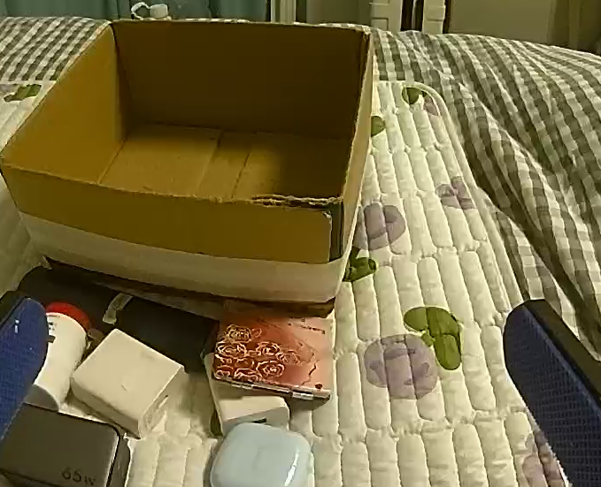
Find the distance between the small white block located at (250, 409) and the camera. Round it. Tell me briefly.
Close to 30 centimetres.
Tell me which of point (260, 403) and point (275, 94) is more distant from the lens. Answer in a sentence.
Point (275, 94) sits farther back.
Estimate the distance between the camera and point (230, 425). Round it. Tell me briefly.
Around 30 centimetres.
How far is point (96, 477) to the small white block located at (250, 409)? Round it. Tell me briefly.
Close to 10 centimetres.
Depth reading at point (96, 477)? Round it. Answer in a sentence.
It's about 24 centimetres away.
